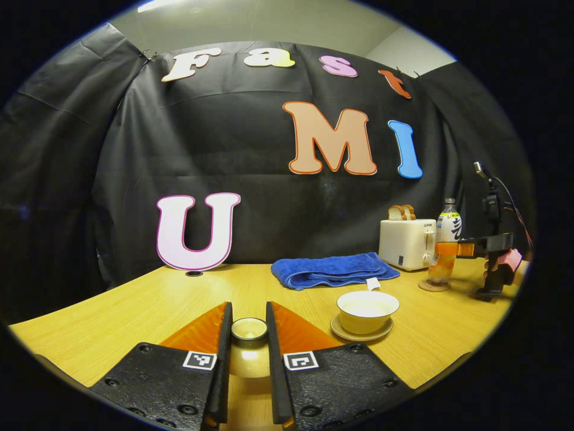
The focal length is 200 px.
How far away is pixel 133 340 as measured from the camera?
12.6 centimetres

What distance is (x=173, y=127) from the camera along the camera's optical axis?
22.05 inches

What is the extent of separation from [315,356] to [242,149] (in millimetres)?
643

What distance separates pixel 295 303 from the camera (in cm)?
32.5

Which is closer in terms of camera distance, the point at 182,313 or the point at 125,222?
the point at 182,313

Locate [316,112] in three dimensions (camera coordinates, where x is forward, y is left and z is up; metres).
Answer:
(0.610, -0.128, 0.427)

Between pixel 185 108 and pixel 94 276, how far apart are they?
2.674 feet

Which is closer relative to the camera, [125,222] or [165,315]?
[165,315]

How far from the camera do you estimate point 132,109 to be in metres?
0.485

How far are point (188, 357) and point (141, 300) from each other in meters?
0.316

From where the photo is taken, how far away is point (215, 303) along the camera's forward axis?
29.8 centimetres

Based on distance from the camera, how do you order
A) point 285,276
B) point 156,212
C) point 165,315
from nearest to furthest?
point 165,315 < point 285,276 < point 156,212

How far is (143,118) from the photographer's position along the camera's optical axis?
516 mm

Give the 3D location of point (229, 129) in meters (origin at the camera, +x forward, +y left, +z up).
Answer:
(0.585, 0.187, 0.343)

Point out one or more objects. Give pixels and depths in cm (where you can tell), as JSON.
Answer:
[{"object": "open teacup", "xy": [368, 311], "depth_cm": 20.6}, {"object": "uncapped water bottle", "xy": [446, 239]}, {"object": "round coaster", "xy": [434, 286]}, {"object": "wooden table", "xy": [155, 311], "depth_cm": 22.1}, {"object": "folded blue towel", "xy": [332, 269], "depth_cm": 47.2}, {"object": "teacup lid", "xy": [249, 329]}]

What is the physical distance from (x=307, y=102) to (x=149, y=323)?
0.854 m

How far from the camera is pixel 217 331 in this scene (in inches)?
3.58

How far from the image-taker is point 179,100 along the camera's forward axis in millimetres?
561
